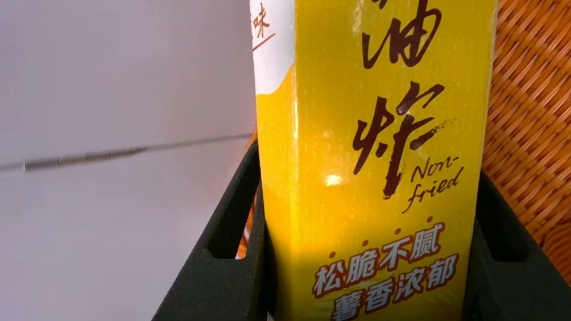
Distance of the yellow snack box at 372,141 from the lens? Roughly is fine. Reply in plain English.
3 inches from the camera.
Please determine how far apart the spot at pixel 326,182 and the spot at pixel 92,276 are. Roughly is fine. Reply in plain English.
approx 9 inches
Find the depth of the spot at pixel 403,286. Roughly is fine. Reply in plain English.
The depth is 3 inches.
